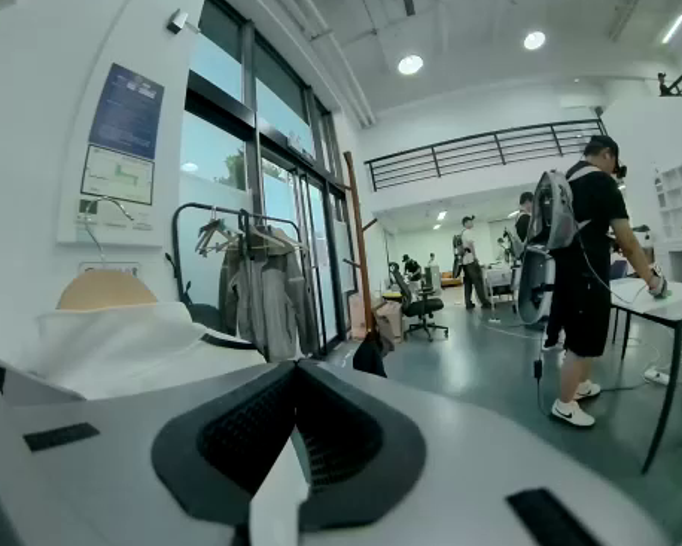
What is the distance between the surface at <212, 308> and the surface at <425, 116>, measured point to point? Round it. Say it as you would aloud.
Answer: Six hundred fifteen centimetres.
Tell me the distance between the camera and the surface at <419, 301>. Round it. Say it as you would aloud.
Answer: Three hundred forty-two centimetres.
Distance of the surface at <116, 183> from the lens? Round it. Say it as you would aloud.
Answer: Fifty-seven centimetres.
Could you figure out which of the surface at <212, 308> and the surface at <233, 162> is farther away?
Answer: The surface at <233, 162>.
